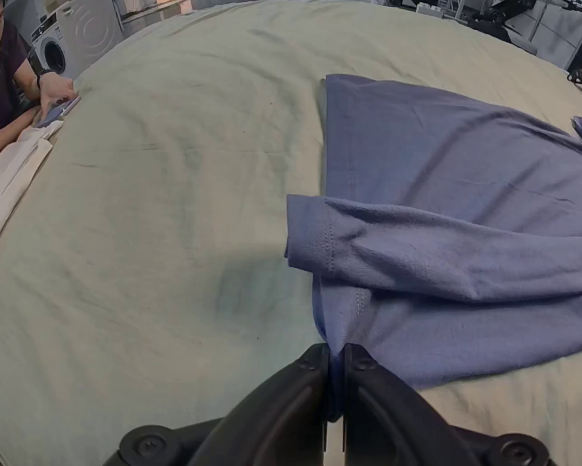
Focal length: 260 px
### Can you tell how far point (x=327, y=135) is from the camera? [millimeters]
209 mm.

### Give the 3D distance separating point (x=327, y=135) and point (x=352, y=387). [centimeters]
19.2 cm.

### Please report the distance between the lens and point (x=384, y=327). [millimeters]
131 mm.

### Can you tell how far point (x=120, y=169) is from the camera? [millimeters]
219 mm.

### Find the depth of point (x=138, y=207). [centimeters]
19.2 cm.

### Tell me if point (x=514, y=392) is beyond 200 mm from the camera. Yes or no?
No.

